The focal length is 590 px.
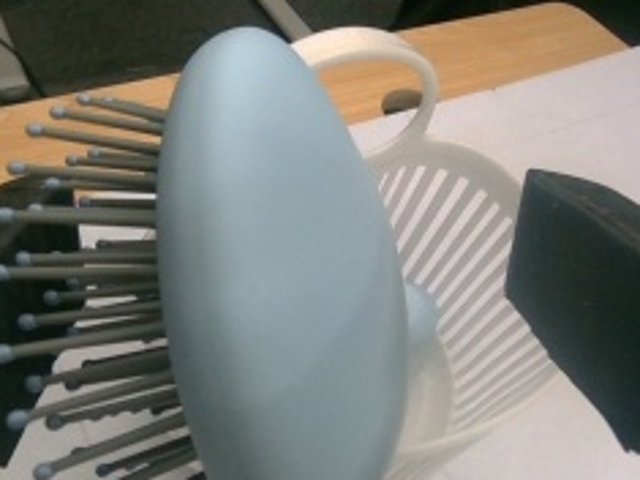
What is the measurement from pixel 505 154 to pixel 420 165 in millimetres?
179

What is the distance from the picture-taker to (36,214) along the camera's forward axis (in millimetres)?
85

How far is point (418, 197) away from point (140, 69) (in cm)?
130.2

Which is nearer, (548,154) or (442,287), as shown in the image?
(442,287)

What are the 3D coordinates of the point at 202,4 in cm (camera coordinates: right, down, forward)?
(-32.5, -65.1, 161.3)

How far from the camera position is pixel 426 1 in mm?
1384

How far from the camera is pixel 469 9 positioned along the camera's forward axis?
1.251m

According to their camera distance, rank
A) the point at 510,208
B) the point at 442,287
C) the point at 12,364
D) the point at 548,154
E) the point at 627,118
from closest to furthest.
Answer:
the point at 12,364 < the point at 510,208 < the point at 442,287 < the point at 548,154 < the point at 627,118

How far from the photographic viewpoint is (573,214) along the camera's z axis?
96 mm

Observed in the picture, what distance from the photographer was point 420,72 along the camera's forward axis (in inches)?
6.96

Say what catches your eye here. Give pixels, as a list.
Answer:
- pale blue hairbrush (290, 328)
- white slatted basket (477, 328)

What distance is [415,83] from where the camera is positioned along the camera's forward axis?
1.394 feet

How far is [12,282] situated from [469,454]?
218 millimetres

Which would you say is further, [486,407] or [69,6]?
[69,6]

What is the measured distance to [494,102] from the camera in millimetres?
411

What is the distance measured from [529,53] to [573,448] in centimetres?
33.3

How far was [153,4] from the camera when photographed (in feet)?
5.109

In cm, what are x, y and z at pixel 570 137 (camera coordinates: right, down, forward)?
(16.4, -6.8, 40.7)
